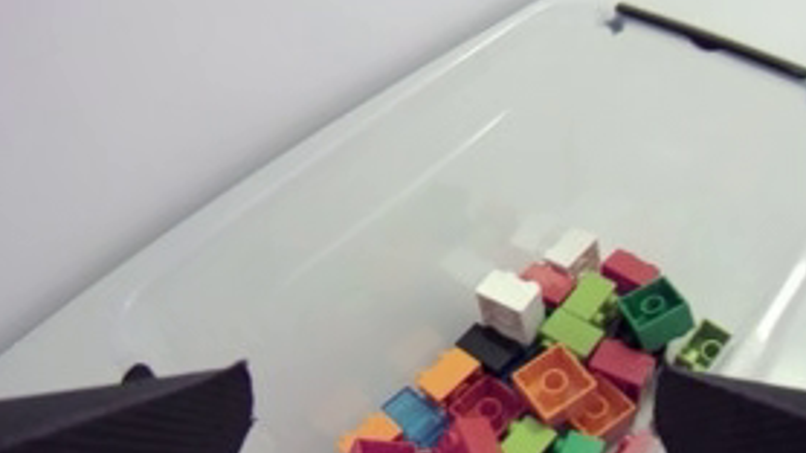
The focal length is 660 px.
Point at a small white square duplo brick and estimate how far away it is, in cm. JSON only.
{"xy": [508, 291], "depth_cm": 35.3}
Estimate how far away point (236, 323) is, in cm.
25.7
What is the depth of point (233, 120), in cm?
53.9
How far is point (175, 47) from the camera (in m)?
0.472
